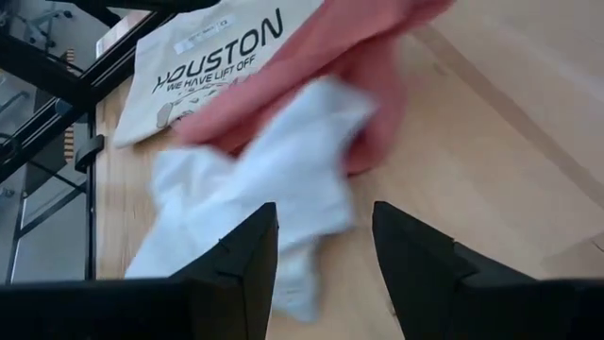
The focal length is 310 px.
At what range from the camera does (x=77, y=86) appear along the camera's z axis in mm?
461

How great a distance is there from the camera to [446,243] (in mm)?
75

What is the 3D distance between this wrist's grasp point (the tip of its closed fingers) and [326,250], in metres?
0.124

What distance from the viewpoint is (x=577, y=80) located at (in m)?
0.194

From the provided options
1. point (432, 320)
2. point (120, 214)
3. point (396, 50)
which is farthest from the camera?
point (120, 214)

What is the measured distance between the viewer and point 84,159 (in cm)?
43.0

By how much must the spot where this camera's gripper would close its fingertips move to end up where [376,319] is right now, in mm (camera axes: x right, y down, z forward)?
(38, 78, 85)

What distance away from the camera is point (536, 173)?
0.605ft

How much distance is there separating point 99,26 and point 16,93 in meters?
0.988

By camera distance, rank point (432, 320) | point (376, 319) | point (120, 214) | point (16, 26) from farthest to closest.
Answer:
point (16, 26), point (120, 214), point (376, 319), point (432, 320)

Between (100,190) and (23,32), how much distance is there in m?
4.112

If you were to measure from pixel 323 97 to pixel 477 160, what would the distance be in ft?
0.364

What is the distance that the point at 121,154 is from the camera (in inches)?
15.66

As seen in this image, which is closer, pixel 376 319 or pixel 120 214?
pixel 376 319

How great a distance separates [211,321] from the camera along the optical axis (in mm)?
43

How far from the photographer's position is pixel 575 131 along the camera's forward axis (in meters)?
0.184

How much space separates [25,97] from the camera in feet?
8.893

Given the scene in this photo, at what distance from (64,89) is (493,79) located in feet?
1.802

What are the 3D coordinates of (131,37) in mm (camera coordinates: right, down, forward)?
(-264, -205, 473)

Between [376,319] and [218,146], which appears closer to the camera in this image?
[376,319]

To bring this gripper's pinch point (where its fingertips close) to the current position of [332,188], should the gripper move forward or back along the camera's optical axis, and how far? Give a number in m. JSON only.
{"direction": "forward", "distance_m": 0.095}

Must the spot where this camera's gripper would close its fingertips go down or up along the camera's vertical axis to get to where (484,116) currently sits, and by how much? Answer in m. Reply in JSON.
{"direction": "up", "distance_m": 0.055}

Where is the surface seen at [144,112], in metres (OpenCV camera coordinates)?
(-0.192, -0.068, 0.374)

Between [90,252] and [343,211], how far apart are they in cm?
31.3

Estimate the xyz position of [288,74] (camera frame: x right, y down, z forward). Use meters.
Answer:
(-0.010, -0.073, 0.235)

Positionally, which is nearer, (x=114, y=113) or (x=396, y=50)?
(x=396, y=50)

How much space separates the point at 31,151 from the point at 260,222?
2.057 ft
